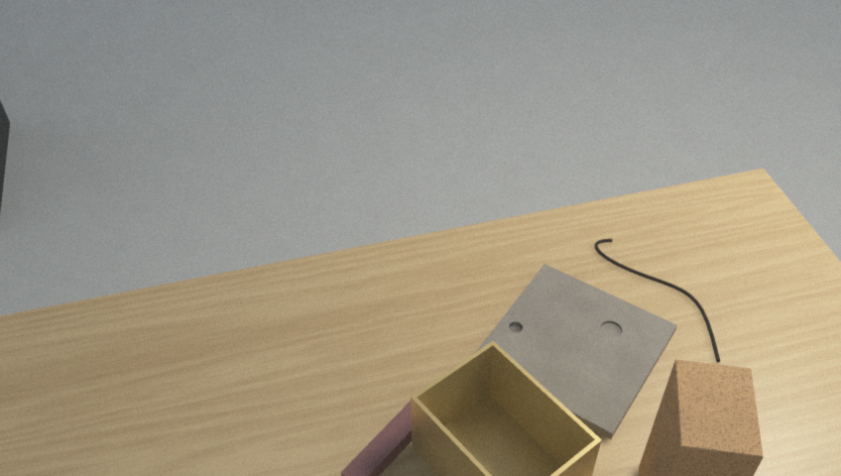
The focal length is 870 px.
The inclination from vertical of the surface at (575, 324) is 90°.
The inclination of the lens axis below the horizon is 46°.
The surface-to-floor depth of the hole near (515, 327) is 0.3 inches.
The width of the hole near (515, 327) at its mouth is 0.6 inches.
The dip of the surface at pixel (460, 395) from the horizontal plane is 90°.
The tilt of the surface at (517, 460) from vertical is 90°.
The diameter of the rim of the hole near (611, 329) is 1.0 inches.
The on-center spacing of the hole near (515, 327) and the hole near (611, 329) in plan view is 4.2 inches.
